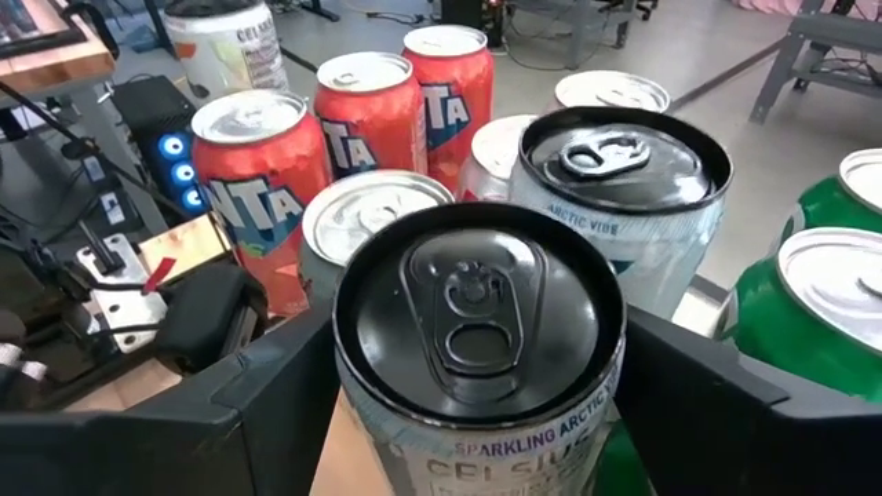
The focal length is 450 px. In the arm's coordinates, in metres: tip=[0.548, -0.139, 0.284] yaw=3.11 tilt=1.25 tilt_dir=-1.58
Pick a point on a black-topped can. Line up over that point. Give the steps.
Black-topped can: at (478, 302)
Spot straight below the gripper: (480, 318)
Offset right in the image ≈ -0.001 m
Offset up in the image ≈ -0.016 m, ignoring height (the point only appears above the landing spot because of the viewpoint)
Image right, in the arm's axes = (cos(yaw), sin(yaw)) = (cos(3.11), sin(3.11)) = (-1.000, 0.032)
Image up, in the arm's axes = (-sin(yaw), cos(yaw)) = (-0.032, -1.000)
Move = offset right × image right + offset up × image up = -0.001 × (-1.000, 0.032) + (-0.016) × (-0.032, -1.000) = (0.002, 0.016) m
Target = tip + move = (0.548, -0.139) + (0.002, 0.016) = (0.550, -0.123) m
Length of the move = √(0.002² + 0.016²) = 0.016 m
Lined up before the move (within 0.02 m)? 0.016 < 0.02, so yes
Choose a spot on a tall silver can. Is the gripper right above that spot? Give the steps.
Tall silver can: at (375, 197)
Spot straight below the gripper: (480, 318)
Offset right in the image ≈ -0.034 m
Offset up in the image ≈ 0.065 m
Image right, in the arm's axes = (cos(yaw), sin(yaw)) = (cos(3.11), sin(3.11)) = (-1.000, 0.032)
Image up, in the arm's axes = (-sin(yaw), cos(yaw)) = (-0.032, -1.000)
Move = offset right × image right + offset up × image up = -0.034 × (-1.000, 0.032) + 0.065 × (-0.032, -1.000) = (0.032, -0.066) m
Target = tip + move = (0.548, -0.139) + (0.032, -0.066) = (0.580, -0.205) m
Length of the move = √(0.032² + (-0.066)²) = 0.073 m
Lined up (within 0.02 m)? 0.073 ≥ 0.02, so no
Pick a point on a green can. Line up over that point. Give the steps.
Green can: at (801, 318)
Spot straight below the gripper: (480, 318)
Offset right in the image ≈ 0.090 m
Offset up in the image ≈ 0.009 m
Image right, in the arm's axes = (cos(yaw), sin(yaw)) = (cos(3.11), sin(3.11)) = (-1.000, 0.032)
Image up, in the arm's axes = (-sin(yaw), cos(yaw)) = (-0.032, -1.000)
Move = offset right × image right + offset up × image up = 0.090 × (-1.000, 0.032) + 0.009 × (-0.032, -1.000) = (-0.090, -0.006) m
Target = tip + move = (0.548, -0.139) + (-0.090, -0.006) = (0.458, -0.145) m
Length of the move = √((-0.090)² + (-0.006)²) = 0.090 m
Lined up before the move (within 0.02 m)? 0.090 ≥ 0.02, so no
